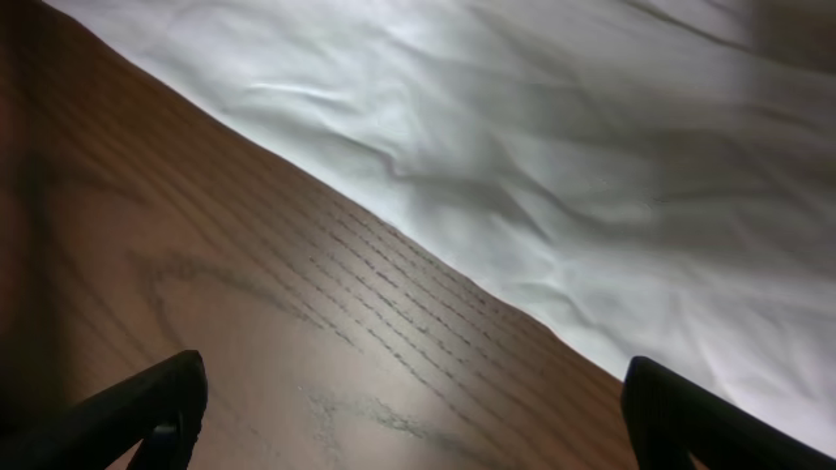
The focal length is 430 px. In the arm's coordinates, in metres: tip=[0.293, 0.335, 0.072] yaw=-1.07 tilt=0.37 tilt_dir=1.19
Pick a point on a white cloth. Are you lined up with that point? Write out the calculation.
White cloth: pixel (584, 139)
Spot straight below the gripper: (463, 291)
Gap right in the picture ≈ 0.042 m
Gap up in the picture ≈ 0.059 m
Picture right, in the arm's axes = (cos(yaw), sin(yaw)) = (cos(-1.07), sin(-1.07)) = (0.480, -0.877)
Picture up, in the arm's axes = (-sin(yaw), cos(yaw)) = (0.877, 0.480)
Move = gap right · picture right + gap up · picture up = 0.042 · (0.480, -0.877) + 0.059 · (0.877, 0.480) = (0.072, -0.009) m
New position = tip + move = (0.293, 0.335) + (0.072, -0.009) = (0.365, 0.326) m
Distance to move = √(0.072² + (-0.009)²) = 0.073 m
Lined up (within 0.02 m)? 0.073 ≥ 0.02, so no
